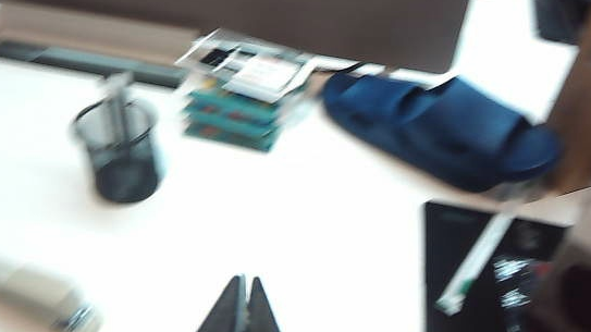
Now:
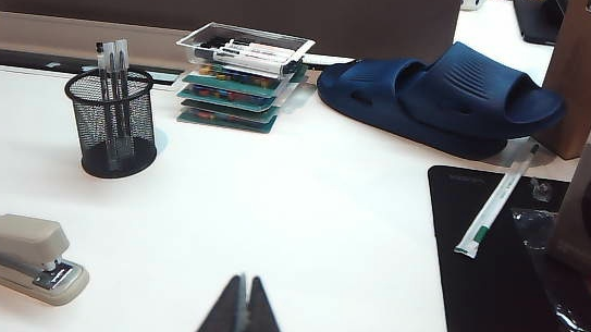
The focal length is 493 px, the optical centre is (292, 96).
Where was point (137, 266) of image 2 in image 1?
[142, 311]
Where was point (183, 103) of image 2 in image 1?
[187, 118]
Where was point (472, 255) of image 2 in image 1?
[451, 312]
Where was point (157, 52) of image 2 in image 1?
[160, 49]
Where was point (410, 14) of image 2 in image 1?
[419, 26]
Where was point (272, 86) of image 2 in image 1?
[273, 107]
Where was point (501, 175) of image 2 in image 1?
[492, 216]
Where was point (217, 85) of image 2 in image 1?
[219, 104]
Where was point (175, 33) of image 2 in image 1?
[178, 34]
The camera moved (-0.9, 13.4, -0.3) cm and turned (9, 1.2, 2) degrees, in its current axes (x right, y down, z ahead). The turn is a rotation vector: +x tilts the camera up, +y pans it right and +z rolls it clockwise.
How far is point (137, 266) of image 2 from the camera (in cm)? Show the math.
Same point in image 1: (142, 311)
Lens distortion: small
Without the rotation = (142, 311) rotated by (-9, -1.2, -2) degrees = (126, 419)
Parallax in y = 419 - 266 = 153 px
Pixels from centre = 419 - 96 = 323 px
Depth = (focal length * move down - pixels from centre * move ahead) / parallax = (493 * 13.4 - 323 * (-0.3)) / 153 = (6606.2 - (-96.9)) / 153 = 6703.1 / 153 = 43.8 cm
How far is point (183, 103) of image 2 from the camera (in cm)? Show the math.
Same point in image 1: (187, 118)
Lens distortion: small
Without the rotation = (187, 118) rotated by (-9, -1.2, -2) degrees = (176, 201)
Parallax in y = 201 - 103 = 98 px
Pixels from centre = 201 - 96 = 105 px
Depth = (focal length * move down - pixels from centre * move ahead) / parallax = (493 * 13.4 - 105 * (-0.3)) / 98 = (6606.2 - (-31.5)) / 98 = 6637.7 / 98 = 67.7 cm
